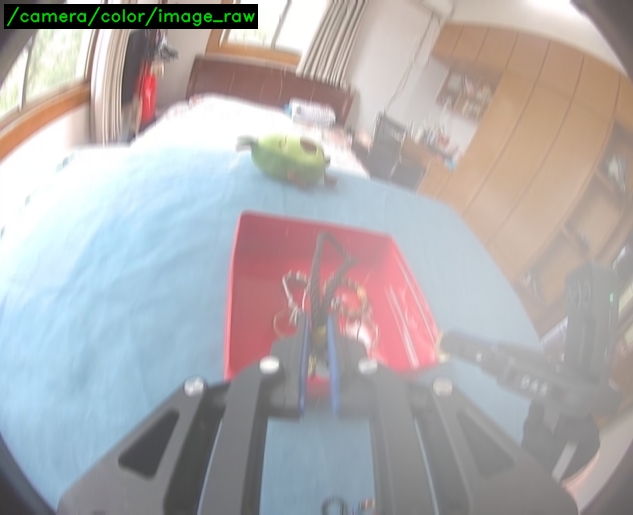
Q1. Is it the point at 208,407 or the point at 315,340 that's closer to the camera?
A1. The point at 208,407, I think.

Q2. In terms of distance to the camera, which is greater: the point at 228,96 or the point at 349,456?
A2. The point at 228,96 is the more distant one.

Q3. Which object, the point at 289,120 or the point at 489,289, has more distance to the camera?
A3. That would be the point at 289,120.

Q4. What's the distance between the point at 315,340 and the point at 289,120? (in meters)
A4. My estimate is 2.318m.

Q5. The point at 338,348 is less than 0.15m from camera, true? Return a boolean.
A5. true

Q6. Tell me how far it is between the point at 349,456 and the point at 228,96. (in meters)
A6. It comes to 2.801m.

